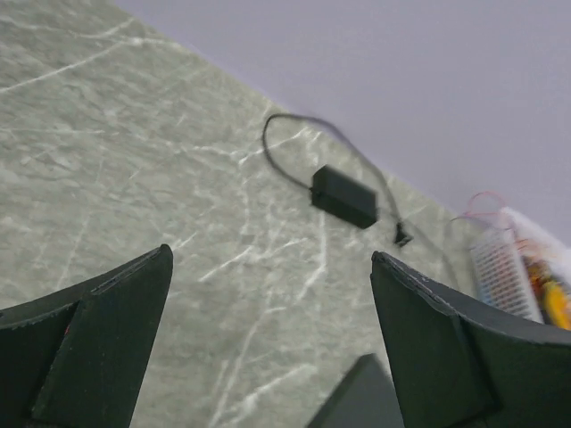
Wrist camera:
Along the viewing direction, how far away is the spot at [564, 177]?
62.5 centimeters, roughly.
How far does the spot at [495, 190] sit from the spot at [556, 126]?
Roughly 16.5 centimeters.
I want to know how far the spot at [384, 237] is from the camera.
I'd estimate 58.2 centimeters.
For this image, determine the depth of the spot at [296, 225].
Estimated at 48.4 centimeters.
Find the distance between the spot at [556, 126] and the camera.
The camera is 54.2 centimeters from the spot at [556, 126].
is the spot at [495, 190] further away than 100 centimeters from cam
no
